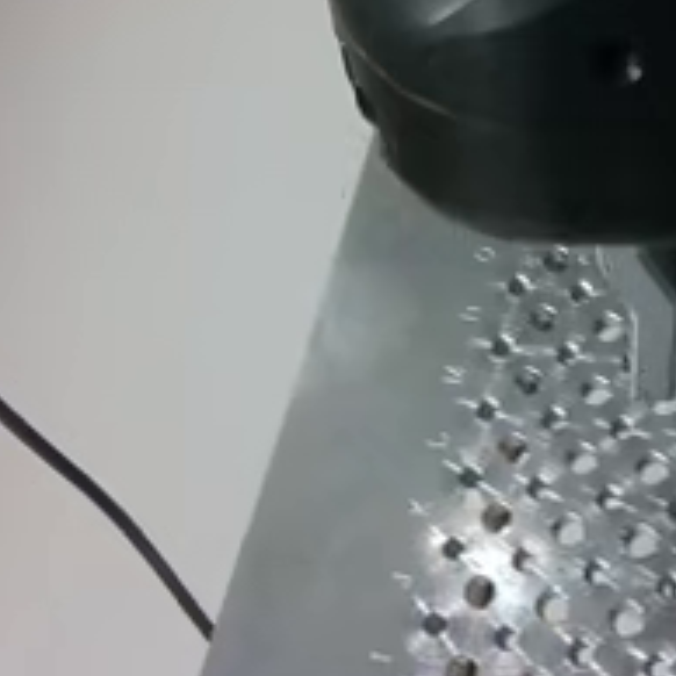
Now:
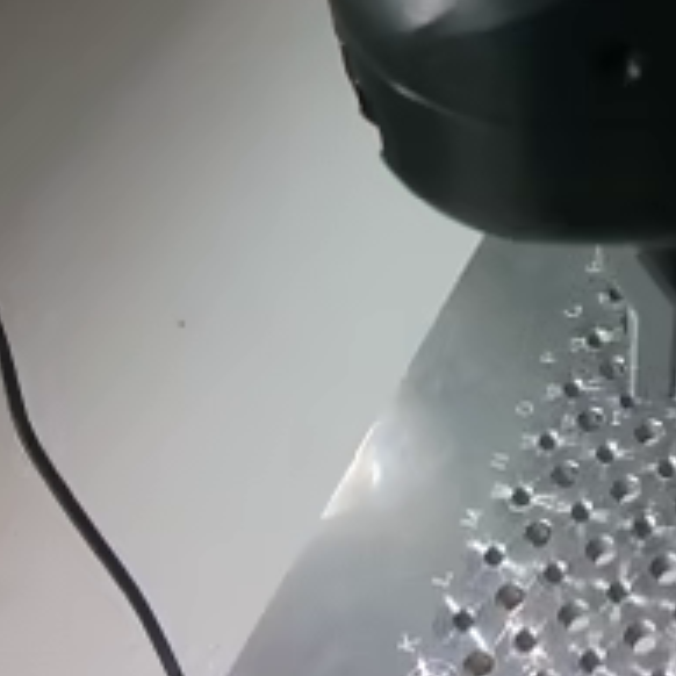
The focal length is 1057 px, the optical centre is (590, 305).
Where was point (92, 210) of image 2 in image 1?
out of view
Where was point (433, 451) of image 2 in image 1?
[397, 310]
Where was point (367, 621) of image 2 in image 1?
[370, 491]
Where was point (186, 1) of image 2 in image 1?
out of view
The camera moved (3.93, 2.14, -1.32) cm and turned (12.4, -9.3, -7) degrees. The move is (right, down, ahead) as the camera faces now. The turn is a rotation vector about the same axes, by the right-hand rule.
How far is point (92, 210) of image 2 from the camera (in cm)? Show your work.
Same point in image 1: out of view, so can't triangulate
Depth ≈ 167.6 cm
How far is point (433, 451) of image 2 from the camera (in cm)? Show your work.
Same point in image 1: (397, 310)
Lens distortion: small
Without the rotation = (397, 310) rotated by (-12.4, 9.3, 7) degrees = (555, 527)
Shift in x = 555 - 433 = 122 px
Pixels from centre = 555 - 590 = -35 px
Depth = (focal length * move right - pixels from centre * move ahead) / shift = (1057 * 3.93 - (-35) * (-1.32)) / 122 = (4154.01 - 46.2) / 122 = 4107.81 / 122 = 33.7 cm
